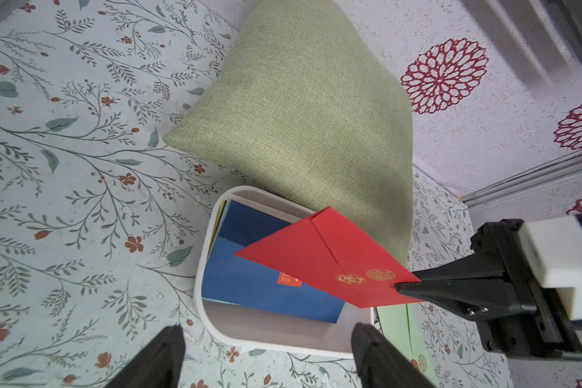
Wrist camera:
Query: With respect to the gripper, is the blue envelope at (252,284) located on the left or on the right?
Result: The blue envelope at (252,284) is positioned to the gripper's left.
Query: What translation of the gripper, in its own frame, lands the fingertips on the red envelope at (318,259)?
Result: The TCP reaches the red envelope at (318,259) after a tool-frame translation of 36 mm right, 37 mm down and 91 mm forward.
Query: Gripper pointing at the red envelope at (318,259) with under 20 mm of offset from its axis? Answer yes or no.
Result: No
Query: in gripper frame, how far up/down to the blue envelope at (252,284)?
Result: In the gripper's own frame, the vertical correction needed to align with the blue envelope at (252,284) is 108 mm down.
